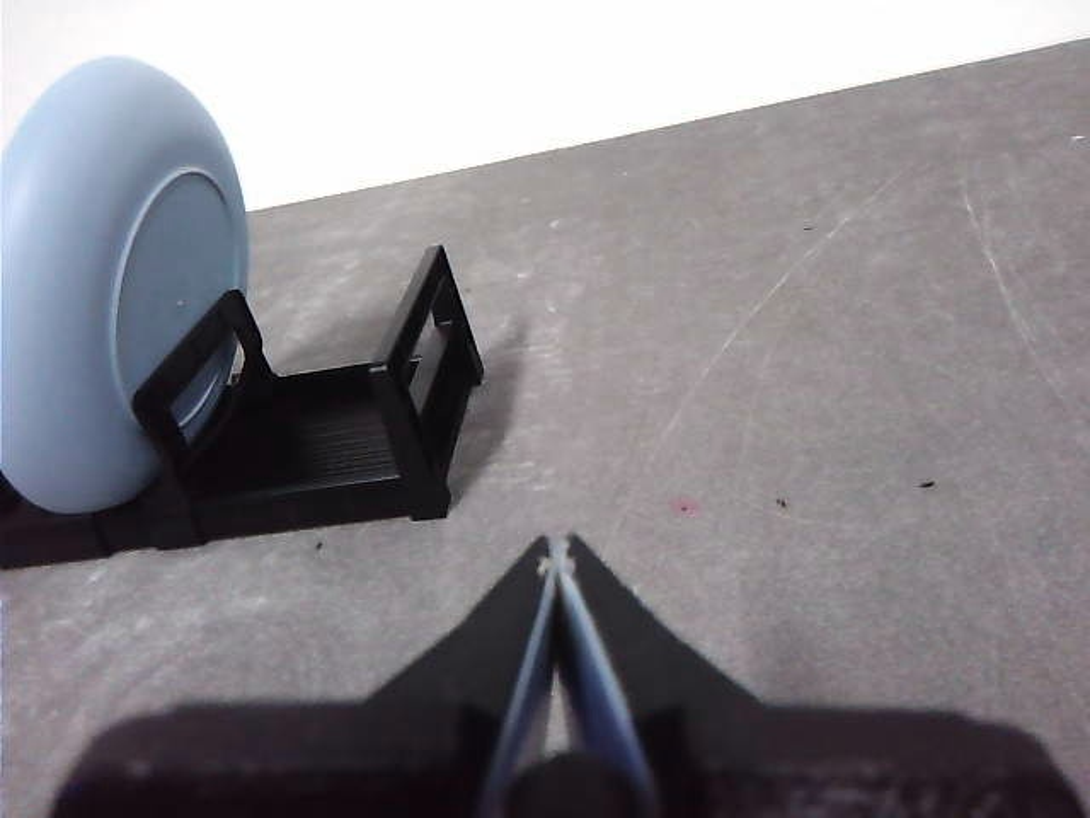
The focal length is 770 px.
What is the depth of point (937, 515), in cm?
27.6
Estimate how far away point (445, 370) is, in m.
0.376
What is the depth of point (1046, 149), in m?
0.509
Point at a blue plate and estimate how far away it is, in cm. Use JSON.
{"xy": [123, 213], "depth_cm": 28.6}
